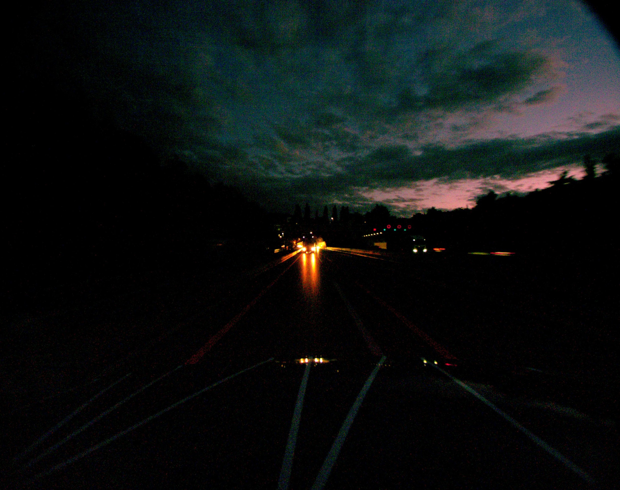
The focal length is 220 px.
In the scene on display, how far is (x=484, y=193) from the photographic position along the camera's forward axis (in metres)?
57.3

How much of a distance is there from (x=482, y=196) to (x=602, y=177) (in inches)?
1018

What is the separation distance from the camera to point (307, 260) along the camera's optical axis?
23.1 m

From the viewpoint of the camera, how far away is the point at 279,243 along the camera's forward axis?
53144mm

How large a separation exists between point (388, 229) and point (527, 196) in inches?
1382

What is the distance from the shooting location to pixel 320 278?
36.0 feet

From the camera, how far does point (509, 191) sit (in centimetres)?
5143

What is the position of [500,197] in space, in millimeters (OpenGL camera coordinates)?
(48252, 12678, -55627)

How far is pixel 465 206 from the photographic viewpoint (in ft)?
220

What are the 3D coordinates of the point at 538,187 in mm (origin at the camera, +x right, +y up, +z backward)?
(50618, 13362, -48462)

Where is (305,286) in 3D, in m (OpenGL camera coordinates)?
(-0.24, -1.58, -8.74)

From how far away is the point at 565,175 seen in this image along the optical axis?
42.3 meters

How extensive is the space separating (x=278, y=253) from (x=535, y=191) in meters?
58.4

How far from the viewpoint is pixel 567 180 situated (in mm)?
40117

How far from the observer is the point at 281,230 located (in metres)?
76.2
